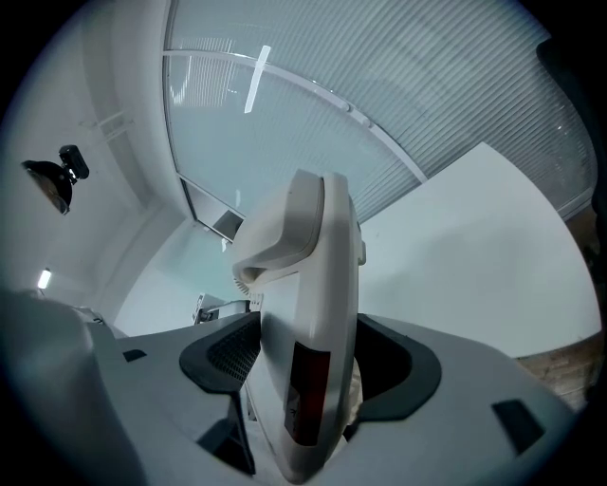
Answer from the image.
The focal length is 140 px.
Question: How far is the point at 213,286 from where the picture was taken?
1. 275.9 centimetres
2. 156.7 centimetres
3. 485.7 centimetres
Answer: 2

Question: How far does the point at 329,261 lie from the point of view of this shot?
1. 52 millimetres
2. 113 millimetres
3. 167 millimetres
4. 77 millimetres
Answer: 4

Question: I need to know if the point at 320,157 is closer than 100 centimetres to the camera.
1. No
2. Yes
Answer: 2

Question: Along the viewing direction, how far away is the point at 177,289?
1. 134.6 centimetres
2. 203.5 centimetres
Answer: 1

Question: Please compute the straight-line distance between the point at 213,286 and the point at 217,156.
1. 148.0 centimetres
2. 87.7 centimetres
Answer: 1

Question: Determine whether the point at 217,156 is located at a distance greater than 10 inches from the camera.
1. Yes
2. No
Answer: 1

